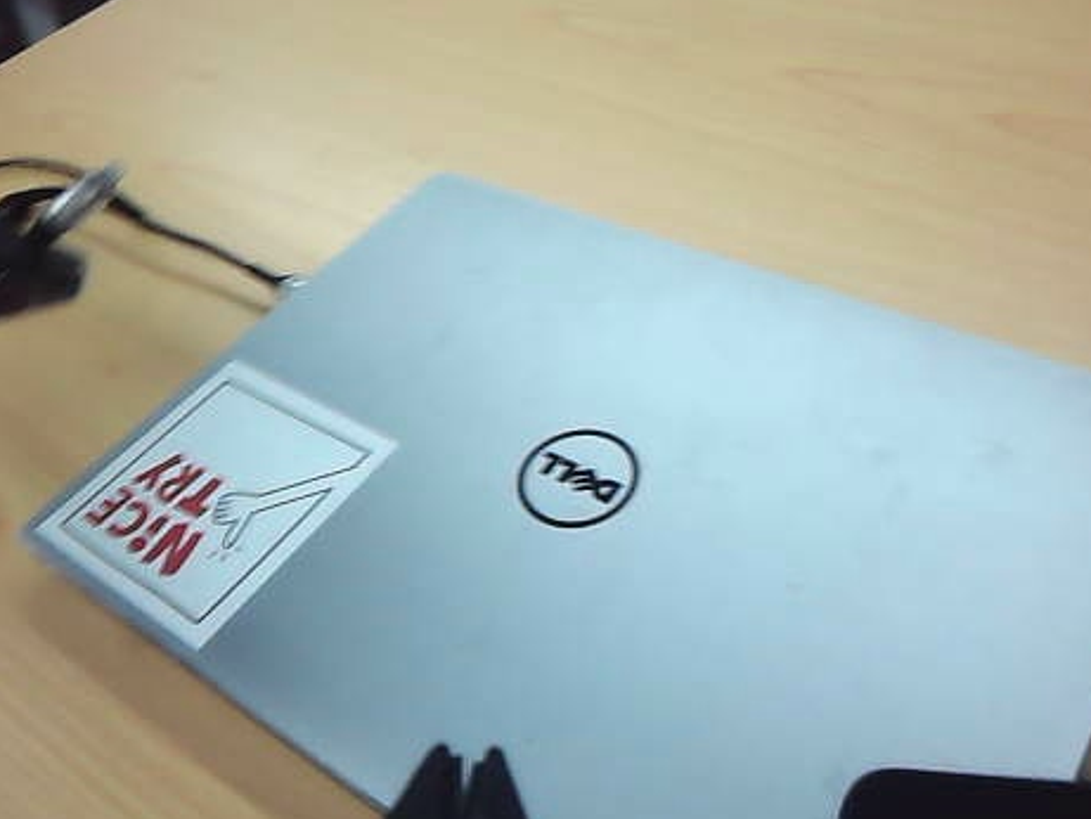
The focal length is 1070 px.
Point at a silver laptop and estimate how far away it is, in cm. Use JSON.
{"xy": [708, 533], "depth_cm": 32.4}
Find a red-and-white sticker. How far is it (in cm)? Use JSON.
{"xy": [230, 484], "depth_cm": 36.9}
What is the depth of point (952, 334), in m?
0.363
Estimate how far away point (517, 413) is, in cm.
37.1
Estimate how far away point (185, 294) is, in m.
0.483
